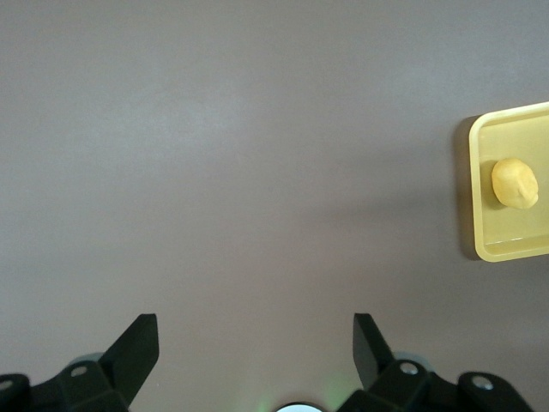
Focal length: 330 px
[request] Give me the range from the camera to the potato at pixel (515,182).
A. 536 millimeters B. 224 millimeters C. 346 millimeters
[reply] A
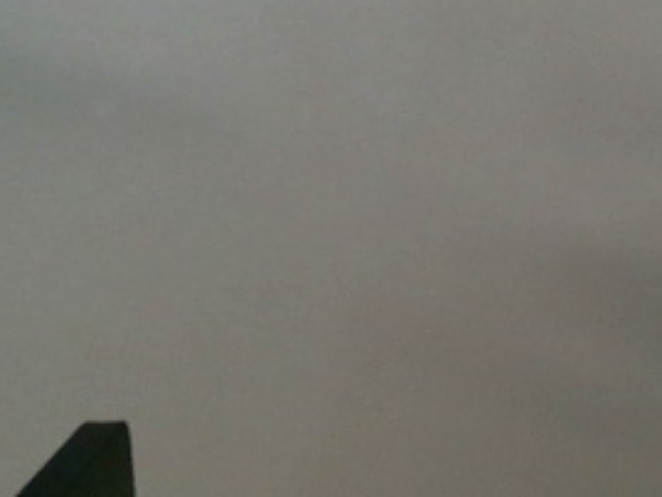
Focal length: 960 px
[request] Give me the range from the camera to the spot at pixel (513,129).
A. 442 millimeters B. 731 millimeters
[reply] A
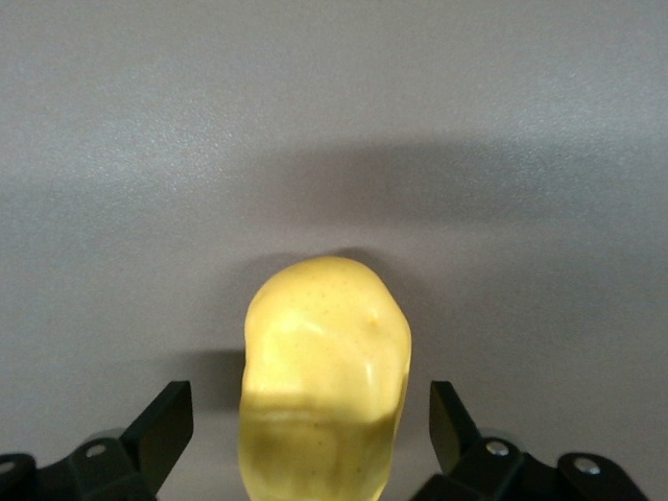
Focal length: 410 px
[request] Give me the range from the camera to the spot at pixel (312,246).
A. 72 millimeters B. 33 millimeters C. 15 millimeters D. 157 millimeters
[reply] D
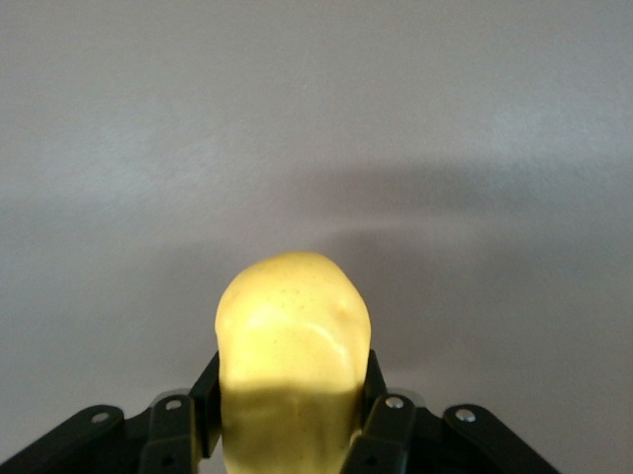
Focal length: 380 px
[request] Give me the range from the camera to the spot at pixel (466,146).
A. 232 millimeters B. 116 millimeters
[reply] A
